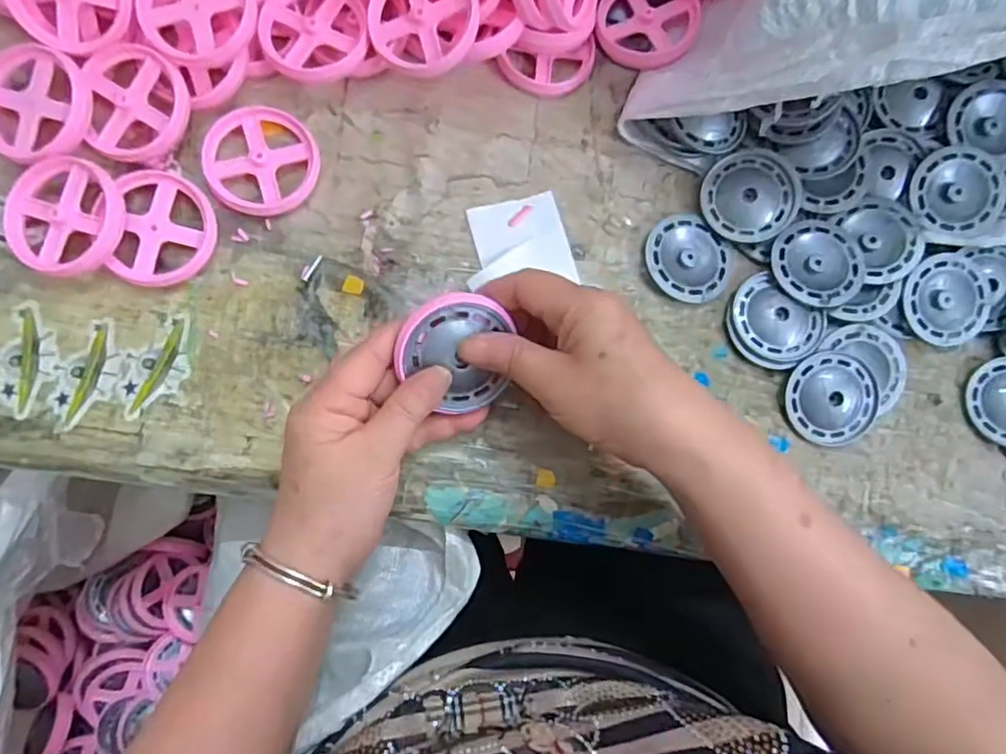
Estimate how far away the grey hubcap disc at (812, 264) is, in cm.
38.3
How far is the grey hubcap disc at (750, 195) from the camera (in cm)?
39.0
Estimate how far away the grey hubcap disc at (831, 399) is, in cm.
37.7
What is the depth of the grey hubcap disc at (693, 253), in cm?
38.6
